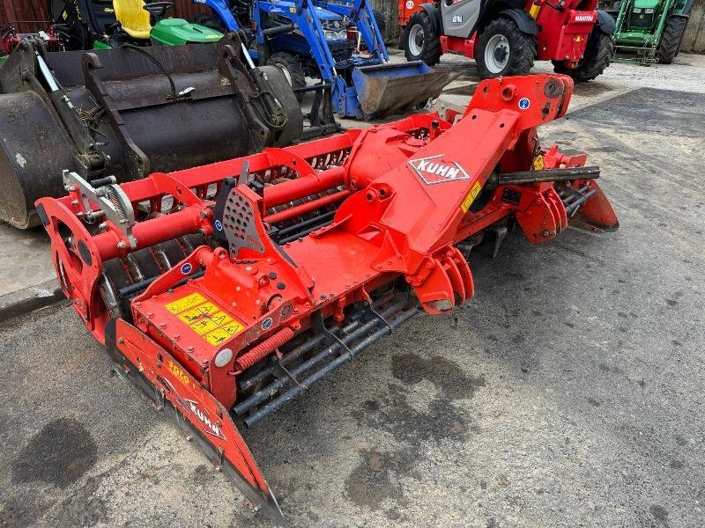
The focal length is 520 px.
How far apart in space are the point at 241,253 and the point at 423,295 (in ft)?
3.19

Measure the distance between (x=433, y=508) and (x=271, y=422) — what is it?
862mm

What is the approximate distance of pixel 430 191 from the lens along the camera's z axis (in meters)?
2.81

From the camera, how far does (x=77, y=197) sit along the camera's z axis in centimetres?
256

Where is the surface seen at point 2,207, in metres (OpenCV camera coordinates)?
(-2.65, -0.43, 3.94)

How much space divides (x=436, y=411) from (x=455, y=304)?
57 cm

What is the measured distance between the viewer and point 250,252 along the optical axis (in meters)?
2.40

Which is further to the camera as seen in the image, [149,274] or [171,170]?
[171,170]

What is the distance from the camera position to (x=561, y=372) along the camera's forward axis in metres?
3.02

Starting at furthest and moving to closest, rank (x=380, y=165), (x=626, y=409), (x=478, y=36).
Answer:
(x=478, y=36) → (x=380, y=165) → (x=626, y=409)

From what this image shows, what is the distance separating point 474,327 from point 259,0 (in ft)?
21.8

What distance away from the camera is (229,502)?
2.17 meters

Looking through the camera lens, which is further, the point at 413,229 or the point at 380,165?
the point at 380,165

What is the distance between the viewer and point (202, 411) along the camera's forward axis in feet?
6.97

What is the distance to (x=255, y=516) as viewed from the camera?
2.12 m

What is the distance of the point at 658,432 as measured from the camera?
2.64 meters

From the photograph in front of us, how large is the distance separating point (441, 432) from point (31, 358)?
2295 millimetres

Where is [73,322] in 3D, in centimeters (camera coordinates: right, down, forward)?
(-172, 36, 322)

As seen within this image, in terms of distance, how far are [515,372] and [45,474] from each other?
2.41 meters

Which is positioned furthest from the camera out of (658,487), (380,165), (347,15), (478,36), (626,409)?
(478,36)

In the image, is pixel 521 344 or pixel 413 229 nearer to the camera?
pixel 413 229

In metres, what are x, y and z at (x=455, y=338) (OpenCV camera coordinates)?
(0.65, 0.47, 3.28)

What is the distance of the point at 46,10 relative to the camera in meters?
9.58
